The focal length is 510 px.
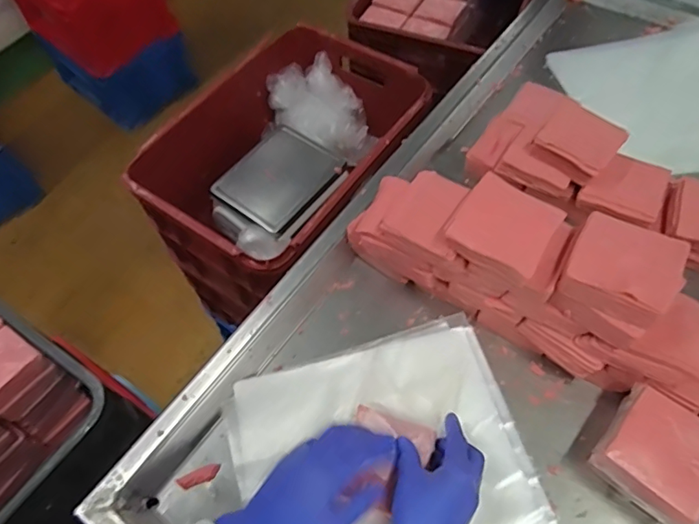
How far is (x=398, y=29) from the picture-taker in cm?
111.9

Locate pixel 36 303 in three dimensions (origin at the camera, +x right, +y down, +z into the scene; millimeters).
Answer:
(-1047, 140, 1719)

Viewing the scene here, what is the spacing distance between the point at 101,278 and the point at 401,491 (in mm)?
1597

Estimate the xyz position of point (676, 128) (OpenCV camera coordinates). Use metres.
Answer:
(0.489, -0.200, 0.767)

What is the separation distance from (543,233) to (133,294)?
1.55 metres

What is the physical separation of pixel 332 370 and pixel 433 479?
16.9cm

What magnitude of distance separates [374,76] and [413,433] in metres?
0.88

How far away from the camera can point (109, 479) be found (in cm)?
53.2

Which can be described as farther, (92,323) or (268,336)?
(92,323)

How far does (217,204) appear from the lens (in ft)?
3.38

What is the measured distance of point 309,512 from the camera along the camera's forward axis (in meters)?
0.44

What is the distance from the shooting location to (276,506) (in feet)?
1.47

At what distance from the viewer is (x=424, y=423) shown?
53.5 centimetres

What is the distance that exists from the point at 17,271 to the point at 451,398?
5.701 ft

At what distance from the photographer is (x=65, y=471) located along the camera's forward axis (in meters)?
0.70

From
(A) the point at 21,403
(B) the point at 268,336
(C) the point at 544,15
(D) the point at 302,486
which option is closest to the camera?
(D) the point at 302,486

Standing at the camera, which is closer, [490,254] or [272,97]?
[490,254]

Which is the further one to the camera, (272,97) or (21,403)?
(272,97)

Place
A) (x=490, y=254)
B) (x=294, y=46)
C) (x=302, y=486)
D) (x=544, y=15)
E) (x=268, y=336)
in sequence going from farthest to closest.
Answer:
(x=294, y=46) > (x=544, y=15) > (x=268, y=336) > (x=490, y=254) > (x=302, y=486)

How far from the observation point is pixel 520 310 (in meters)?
0.56

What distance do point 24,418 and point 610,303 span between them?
79.4cm

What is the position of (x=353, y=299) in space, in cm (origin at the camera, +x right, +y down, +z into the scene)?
(0.5, 4.7, 65.0)

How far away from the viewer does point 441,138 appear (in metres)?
0.78
